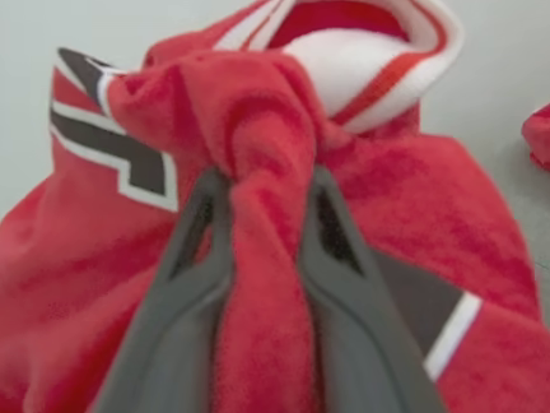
Q1. How far does the spot at (467, 343) lie from the point of view of this shot?
A1. 3.6 inches

Q2. How far does the spot at (338, 281) lie from the point of view of this shot?
A2. 3.1 inches

Q3. I want to know how far the spot at (481, 111) is from the spot at (214, 8).
A3. 20.6 inches

Q4. Is the spot at (481, 111) nearer the camera than the spot at (338, 352), or is it the reverse?
A4. the spot at (338, 352)

Q5. Please report the distance between the lens and the spot at (282, 156).
A5. 3.4 inches

Q6. Tell me the distance between the camera and the spot at (214, 8).
A6. 23.7 inches

Q7. If I'm looking through this camera, how far away is the spot at (359, 106)?
A7. 3.9 inches

